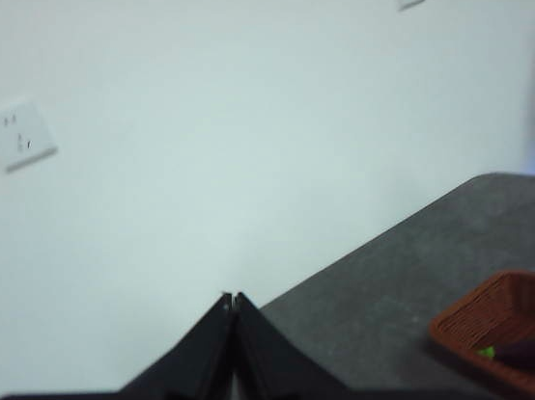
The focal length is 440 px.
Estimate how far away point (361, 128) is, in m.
0.968
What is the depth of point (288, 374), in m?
0.084
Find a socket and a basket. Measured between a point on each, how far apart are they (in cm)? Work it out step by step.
Socket: pixel (14, 135), depth ≈ 70.2 cm
Basket: pixel (488, 325), depth ≈ 66.4 cm
Difference across the image ≈ 78.8 cm
Depth difference = 70.2 - 66.4 = 3.8 cm
Total distance = √(difference across the image² + depth difference²) = √(78.8² + 3.8²) = 78.9 cm
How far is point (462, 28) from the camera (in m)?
1.021
